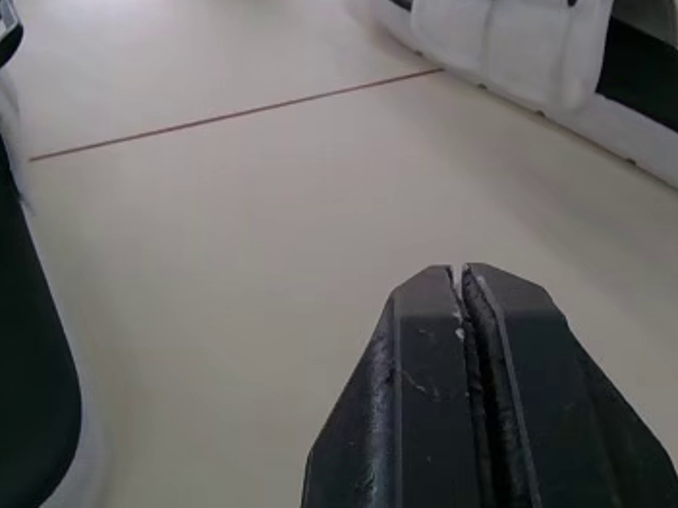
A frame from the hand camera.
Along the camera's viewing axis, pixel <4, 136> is 9.0 inches out.
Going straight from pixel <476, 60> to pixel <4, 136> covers 8.4 inches.
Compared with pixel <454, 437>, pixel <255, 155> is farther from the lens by 9.3 inches.
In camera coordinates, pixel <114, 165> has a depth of 11.0 inches.
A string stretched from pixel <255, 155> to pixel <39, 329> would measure 5.1 inches.
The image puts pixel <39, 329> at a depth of 7.4 inches.
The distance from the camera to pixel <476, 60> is 14.0 inches.
